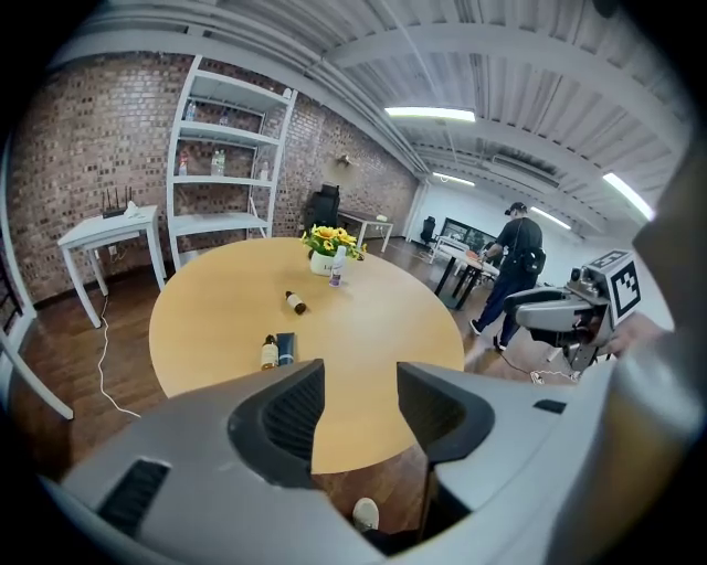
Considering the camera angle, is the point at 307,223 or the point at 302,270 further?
the point at 307,223

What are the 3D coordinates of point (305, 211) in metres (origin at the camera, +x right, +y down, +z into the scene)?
(-0.885, -1.150, 2.697)

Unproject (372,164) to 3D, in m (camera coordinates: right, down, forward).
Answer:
(0.374, -2.630, 3.433)

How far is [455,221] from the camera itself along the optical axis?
496.1cm

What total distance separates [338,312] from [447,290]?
2972 millimetres

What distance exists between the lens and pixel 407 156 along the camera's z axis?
3890 millimetres

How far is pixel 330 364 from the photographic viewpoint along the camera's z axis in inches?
12.29

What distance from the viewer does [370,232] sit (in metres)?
4.466

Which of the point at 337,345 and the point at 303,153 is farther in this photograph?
the point at 303,153

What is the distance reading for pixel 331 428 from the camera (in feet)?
0.673

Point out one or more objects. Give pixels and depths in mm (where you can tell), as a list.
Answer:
- amber bottle (268,352): 274 mm
- person (514,270)

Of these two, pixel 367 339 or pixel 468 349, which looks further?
pixel 468 349

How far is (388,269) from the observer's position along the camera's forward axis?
0.857m

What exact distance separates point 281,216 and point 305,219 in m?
0.478

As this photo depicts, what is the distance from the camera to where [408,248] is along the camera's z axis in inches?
196.41

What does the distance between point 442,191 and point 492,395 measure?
654.7 centimetres

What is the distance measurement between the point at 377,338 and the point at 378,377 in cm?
11.3

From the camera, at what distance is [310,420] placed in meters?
0.086
